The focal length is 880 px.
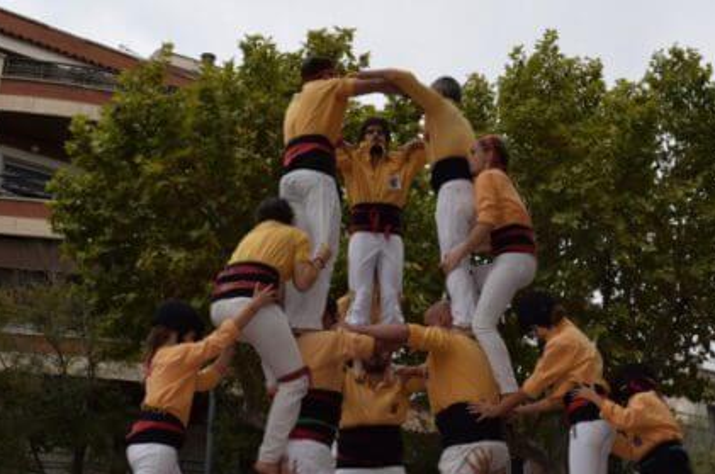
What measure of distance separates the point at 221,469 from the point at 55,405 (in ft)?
17.2

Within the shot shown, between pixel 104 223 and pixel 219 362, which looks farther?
pixel 104 223

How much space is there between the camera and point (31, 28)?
107 ft

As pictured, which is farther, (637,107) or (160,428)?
(637,107)

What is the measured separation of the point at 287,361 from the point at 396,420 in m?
1.45

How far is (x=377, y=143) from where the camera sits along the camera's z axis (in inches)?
372

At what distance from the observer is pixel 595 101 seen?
21.1 meters

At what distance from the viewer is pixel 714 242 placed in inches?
752

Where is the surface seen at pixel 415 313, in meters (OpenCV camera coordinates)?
(1.20, 1.58, 18.24)

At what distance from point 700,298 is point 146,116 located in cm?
1269

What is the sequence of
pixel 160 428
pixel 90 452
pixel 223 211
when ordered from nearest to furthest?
pixel 160 428, pixel 223 211, pixel 90 452

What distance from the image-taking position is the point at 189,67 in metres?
34.4

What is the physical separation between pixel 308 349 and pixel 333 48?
40.2 feet

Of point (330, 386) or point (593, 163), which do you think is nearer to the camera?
point (330, 386)

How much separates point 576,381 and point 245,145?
12.0m

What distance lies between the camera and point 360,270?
9.26 meters

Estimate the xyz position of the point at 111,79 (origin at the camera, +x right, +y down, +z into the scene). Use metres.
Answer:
(-8.38, -5.41, 31.45)

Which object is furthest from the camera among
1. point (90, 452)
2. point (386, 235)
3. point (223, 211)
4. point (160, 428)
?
point (90, 452)

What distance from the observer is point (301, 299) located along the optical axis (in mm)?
8711

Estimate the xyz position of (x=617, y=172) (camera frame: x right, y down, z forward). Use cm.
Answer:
(574, -143, 1914)

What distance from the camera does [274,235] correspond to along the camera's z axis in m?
7.99

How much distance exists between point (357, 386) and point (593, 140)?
1270cm

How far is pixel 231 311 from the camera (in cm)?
774
